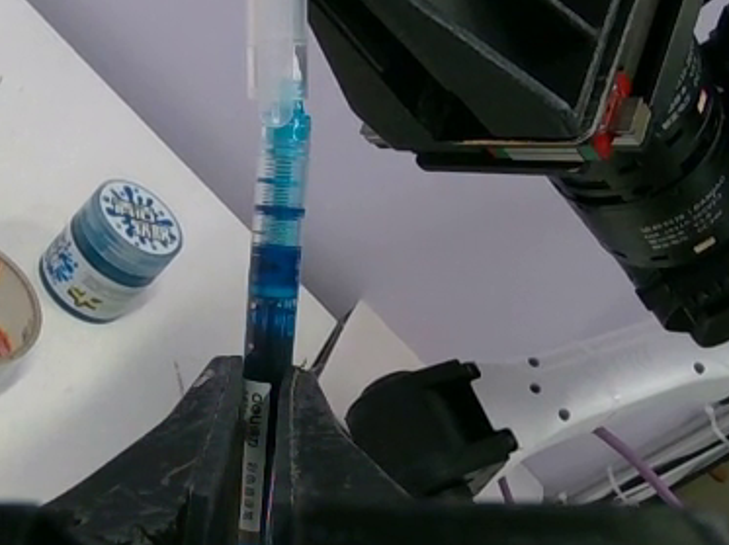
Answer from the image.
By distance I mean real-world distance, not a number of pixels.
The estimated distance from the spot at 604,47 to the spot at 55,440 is 0.35 m.
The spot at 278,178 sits 0.12 m from the camera.
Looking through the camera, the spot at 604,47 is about 0.18 m away.
